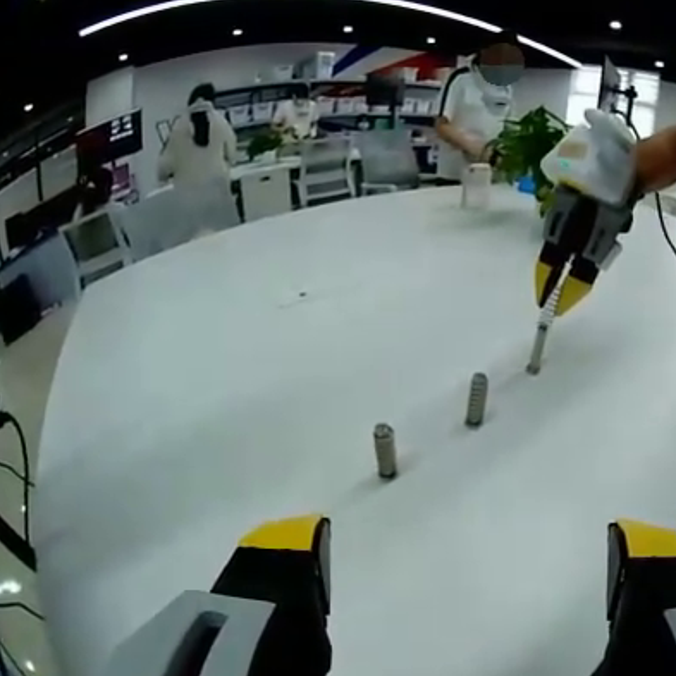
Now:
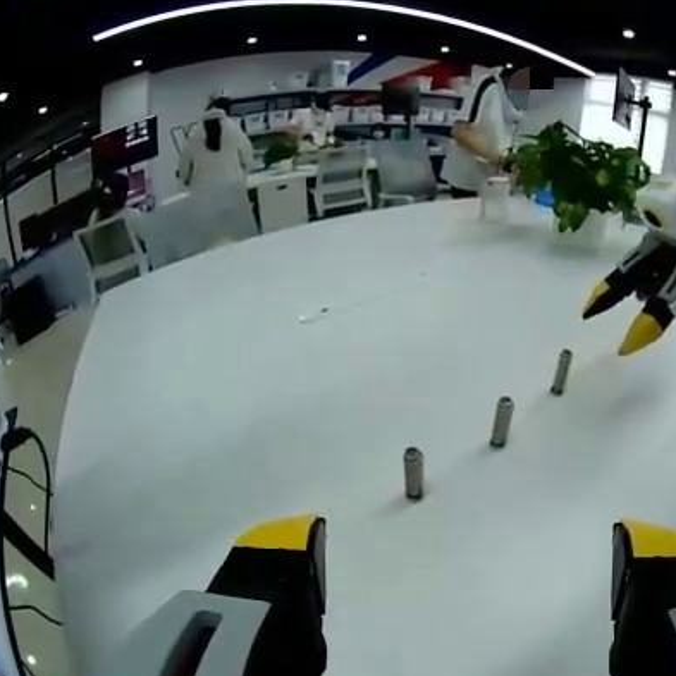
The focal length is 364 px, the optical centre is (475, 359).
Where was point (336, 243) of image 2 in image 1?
[317, 231]
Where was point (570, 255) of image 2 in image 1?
hidden
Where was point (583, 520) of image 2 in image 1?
[566, 503]
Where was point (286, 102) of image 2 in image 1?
[270, 94]
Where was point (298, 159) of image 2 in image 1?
[282, 150]
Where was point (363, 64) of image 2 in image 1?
[349, 55]
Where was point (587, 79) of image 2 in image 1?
[573, 71]
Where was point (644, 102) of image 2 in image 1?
[629, 91]
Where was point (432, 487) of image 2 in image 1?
[407, 466]
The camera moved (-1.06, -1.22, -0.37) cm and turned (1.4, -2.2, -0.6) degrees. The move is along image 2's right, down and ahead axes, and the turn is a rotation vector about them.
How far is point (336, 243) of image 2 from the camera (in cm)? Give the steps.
Match in image 1: (317, 231)
Lens distortion: too large to triangulate
Depth by eye ≈ 83.5 cm
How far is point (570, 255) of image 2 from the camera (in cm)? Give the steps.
Match in image 1: hidden, so can't triangulate
Depth by eye ≈ 87.3 cm
